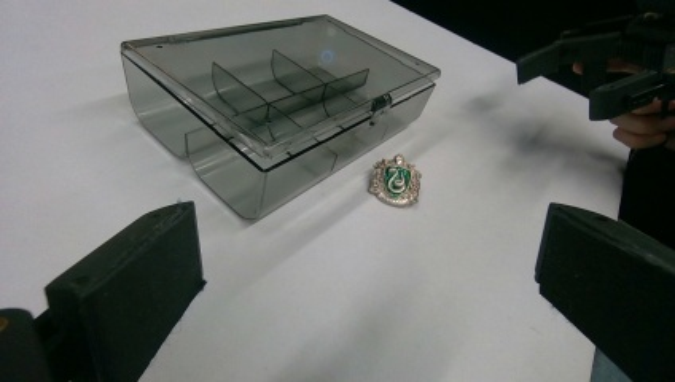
Input: Not the length, the width: how wide is the metal crest badge at column 395, row 182, in cm? Just the number.
Output: 3.3
